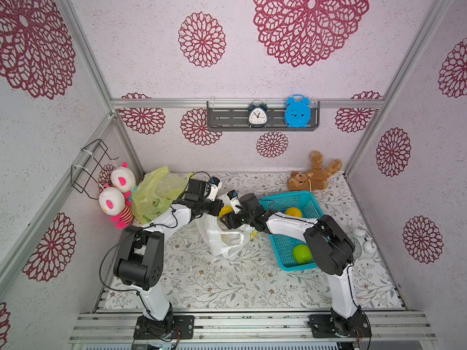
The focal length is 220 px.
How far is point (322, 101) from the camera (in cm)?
93.2
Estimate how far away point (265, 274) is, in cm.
87.5
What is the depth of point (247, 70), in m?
0.859
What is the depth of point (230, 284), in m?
0.850
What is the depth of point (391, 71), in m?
0.861
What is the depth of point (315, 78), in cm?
88.7
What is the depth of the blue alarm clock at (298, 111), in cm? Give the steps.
Physical span ≈ 10.8 cm
Edge pixels: (285, 111), (310, 111)
Span in pixels = 310 − 285 = 25 px
Distance from the camera = focal length × physical span / span in pixels = 220 × 10.8 / 25 = 95.0 cm
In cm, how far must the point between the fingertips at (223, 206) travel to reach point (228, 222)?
9.5
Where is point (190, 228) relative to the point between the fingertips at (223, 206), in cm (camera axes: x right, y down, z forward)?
-15.9, 10.6, 6.9
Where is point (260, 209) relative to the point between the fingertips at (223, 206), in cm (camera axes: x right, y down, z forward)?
14.2, 0.3, -15.6
